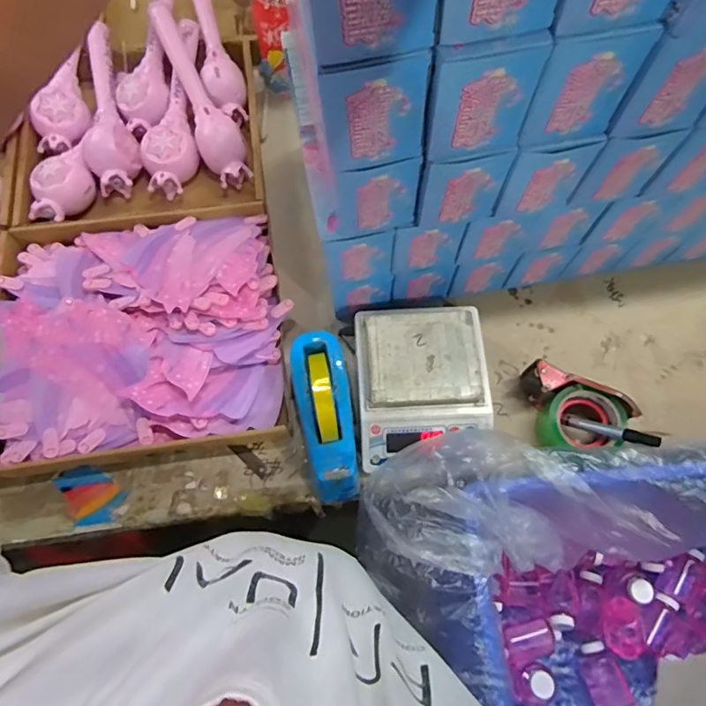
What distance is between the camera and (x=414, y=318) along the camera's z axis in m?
0.690

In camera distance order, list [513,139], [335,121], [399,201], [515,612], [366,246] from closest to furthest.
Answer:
[335,121], [513,139], [399,201], [366,246], [515,612]

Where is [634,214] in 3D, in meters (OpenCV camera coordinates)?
(0.352, -0.174, 0.630)

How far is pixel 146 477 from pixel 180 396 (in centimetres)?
13.2

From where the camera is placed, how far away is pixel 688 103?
1.512 feet

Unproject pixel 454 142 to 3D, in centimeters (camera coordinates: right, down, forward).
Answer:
(9.2, -19.0, 45.5)

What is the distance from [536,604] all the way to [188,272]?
2.373 ft

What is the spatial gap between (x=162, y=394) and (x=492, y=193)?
0.463 meters

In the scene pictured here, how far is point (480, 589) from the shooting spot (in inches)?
21.74

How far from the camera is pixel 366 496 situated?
0.608m

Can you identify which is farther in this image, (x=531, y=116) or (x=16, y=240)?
(x=16, y=240)

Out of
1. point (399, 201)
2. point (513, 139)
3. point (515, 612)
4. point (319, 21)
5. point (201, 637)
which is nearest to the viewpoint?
point (201, 637)

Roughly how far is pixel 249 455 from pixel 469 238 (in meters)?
0.409

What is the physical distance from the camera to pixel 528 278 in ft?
2.532

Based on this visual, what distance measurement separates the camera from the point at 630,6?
371 millimetres

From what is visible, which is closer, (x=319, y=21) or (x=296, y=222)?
(x=319, y=21)

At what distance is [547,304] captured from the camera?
30.89 inches

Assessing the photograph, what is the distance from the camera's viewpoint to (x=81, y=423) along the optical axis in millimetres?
648

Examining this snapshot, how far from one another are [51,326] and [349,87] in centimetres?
50.4

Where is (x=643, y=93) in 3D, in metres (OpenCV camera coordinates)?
(0.255, -0.227, 0.441)

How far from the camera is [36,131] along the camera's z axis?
808 mm

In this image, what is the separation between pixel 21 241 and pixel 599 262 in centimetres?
87.5

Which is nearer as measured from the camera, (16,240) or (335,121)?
(335,121)
